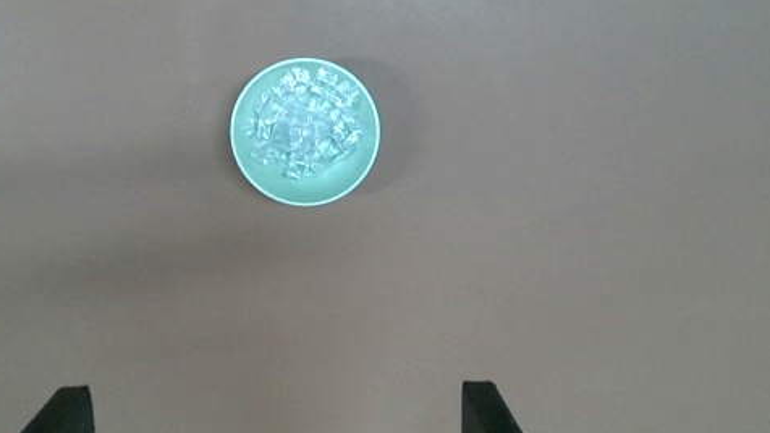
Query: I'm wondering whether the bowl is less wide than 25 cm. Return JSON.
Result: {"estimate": true}
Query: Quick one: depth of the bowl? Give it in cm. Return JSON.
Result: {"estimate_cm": 59.1}
